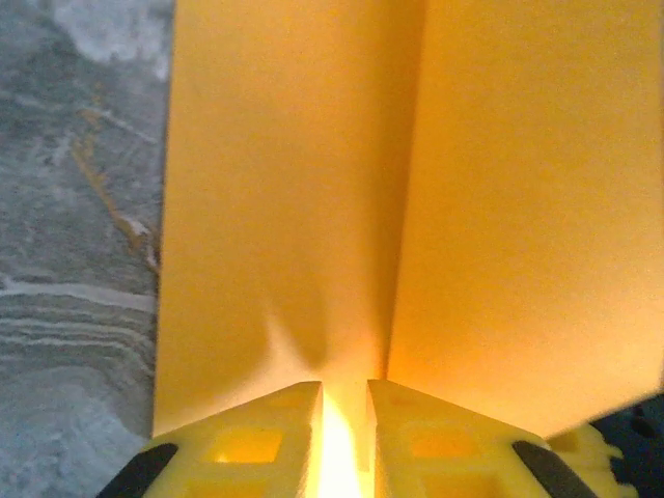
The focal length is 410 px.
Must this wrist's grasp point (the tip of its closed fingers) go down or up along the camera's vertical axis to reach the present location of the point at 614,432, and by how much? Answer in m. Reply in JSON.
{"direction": "down", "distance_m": 0.019}

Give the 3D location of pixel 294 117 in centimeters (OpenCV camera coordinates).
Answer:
(-0.7, -2.1, 6.5)

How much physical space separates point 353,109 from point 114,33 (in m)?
0.037

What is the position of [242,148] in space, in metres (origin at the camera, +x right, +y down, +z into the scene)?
(-0.015, -0.016, 0.063)

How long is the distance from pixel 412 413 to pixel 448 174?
46 mm

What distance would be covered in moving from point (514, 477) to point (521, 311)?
41 mm

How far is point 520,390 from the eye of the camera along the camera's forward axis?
0.309 ft

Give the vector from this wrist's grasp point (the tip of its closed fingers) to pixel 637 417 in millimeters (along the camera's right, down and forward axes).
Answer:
(90, 16, 29)

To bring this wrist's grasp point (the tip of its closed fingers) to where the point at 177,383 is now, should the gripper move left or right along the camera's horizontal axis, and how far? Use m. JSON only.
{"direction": "left", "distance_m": 0.030}

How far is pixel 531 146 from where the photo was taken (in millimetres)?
77

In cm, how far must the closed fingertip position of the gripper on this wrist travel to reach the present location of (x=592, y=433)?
8.1

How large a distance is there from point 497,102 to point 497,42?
0.010 m

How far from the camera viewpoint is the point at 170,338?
69 millimetres

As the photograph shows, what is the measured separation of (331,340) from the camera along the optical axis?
8.7 centimetres

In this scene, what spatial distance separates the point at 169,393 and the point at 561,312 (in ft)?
0.259

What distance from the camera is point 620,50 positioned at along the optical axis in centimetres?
6.7

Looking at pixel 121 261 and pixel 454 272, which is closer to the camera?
pixel 121 261

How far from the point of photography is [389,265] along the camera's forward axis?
89 mm

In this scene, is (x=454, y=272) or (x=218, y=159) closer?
(x=218, y=159)

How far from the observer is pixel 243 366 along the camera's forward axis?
0.078 m

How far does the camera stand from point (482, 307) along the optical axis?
0.090 meters

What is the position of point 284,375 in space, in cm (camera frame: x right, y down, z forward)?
(-1.1, 2.6, 8.4)

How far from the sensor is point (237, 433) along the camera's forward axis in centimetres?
7.0

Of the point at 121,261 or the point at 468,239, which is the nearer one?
the point at 121,261

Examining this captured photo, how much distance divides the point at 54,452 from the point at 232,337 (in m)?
0.032
